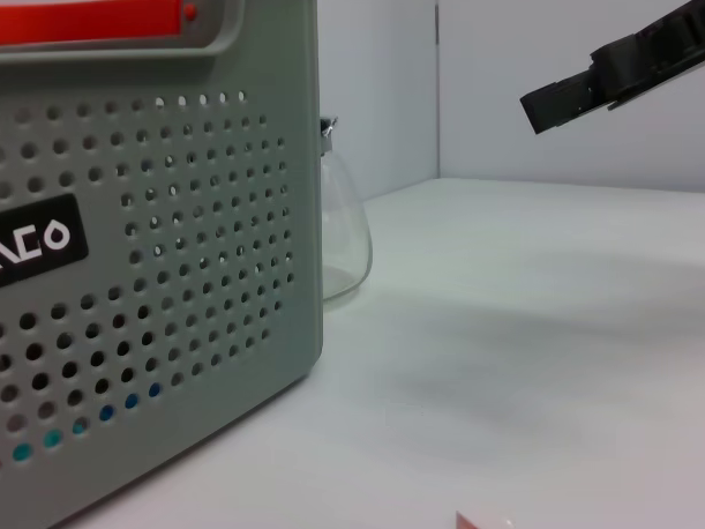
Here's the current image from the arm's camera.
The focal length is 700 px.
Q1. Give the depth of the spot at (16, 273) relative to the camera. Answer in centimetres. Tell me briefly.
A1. Measured from the camera, the spot at (16, 273) is 21.3cm away.

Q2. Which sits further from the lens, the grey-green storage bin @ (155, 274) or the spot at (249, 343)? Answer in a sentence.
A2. Comparing how far the spot at (249, 343) and the grey-green storage bin @ (155, 274) are from the camera, the farther is the spot at (249, 343).

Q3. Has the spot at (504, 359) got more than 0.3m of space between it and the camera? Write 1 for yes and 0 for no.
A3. 1

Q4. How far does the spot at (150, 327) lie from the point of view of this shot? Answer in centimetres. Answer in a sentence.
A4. The spot at (150, 327) has a depth from the camera of 25.6cm.

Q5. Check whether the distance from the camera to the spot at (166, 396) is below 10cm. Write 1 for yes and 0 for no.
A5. 0

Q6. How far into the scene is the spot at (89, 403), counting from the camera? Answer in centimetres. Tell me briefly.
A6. The spot at (89, 403) lies at roughly 24.0cm from the camera.

